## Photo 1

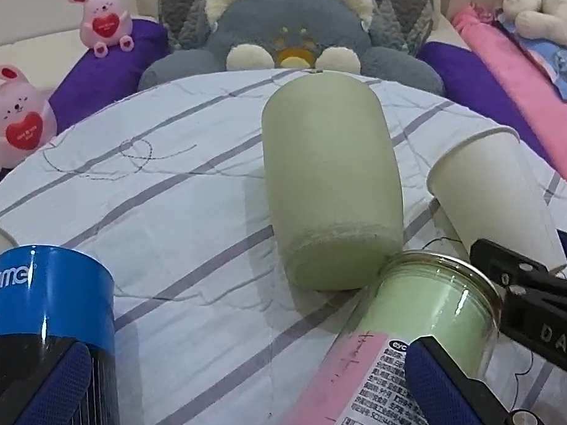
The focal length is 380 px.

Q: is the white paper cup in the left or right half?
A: right
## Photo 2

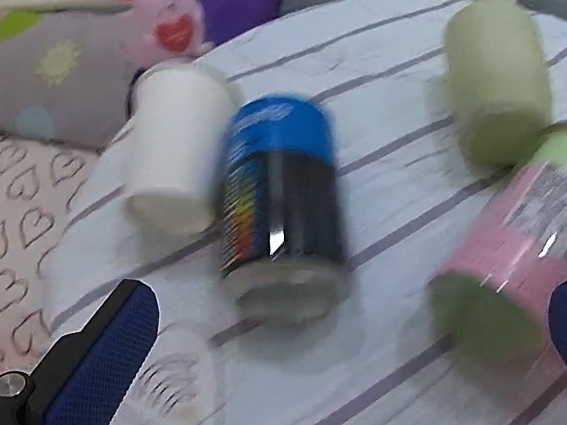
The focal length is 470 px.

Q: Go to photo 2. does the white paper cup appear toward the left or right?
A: left
